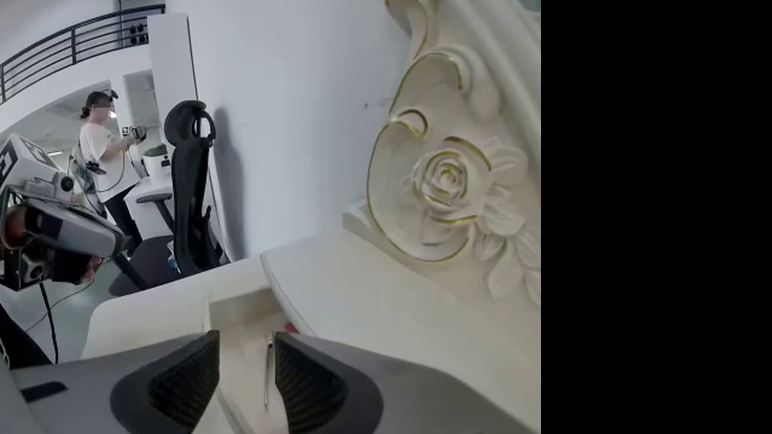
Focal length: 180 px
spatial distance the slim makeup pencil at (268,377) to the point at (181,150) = 24.4 inches
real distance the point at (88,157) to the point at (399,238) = 70.6 inches
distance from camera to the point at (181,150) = 21.3 inches
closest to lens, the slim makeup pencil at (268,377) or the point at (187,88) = The slim makeup pencil at (268,377)
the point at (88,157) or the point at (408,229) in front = The point at (408,229)
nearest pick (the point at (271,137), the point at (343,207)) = The point at (343,207)
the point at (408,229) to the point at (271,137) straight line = 14.6 inches
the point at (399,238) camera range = 6.8 inches
